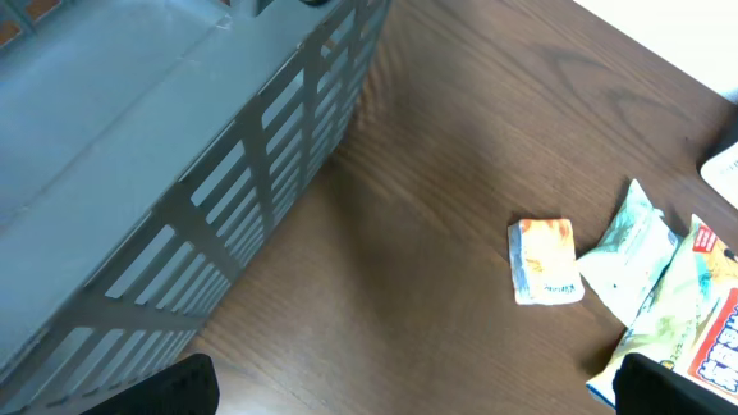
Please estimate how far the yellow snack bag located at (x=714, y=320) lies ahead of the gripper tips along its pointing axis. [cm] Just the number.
21.5
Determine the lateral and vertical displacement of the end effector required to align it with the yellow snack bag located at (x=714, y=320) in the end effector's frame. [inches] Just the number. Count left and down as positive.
(-10.3, 6.0)
